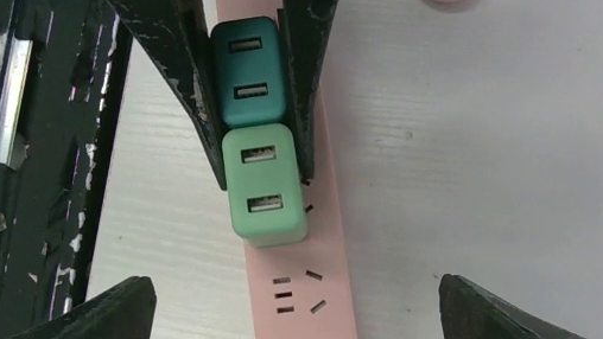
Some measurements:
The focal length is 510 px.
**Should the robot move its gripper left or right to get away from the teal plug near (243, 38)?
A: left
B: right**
B

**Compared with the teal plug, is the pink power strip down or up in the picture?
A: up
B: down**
B

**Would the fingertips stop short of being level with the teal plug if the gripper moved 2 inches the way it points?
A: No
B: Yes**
B

